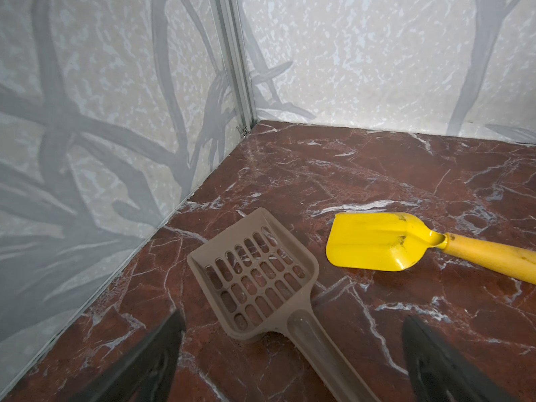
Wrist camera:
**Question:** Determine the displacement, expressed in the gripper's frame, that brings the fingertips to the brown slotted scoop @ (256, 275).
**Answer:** 3.2 centimetres left, 6.9 centimetres down and 10.2 centimetres forward

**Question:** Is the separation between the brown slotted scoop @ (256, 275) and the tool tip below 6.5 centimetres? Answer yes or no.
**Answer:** no

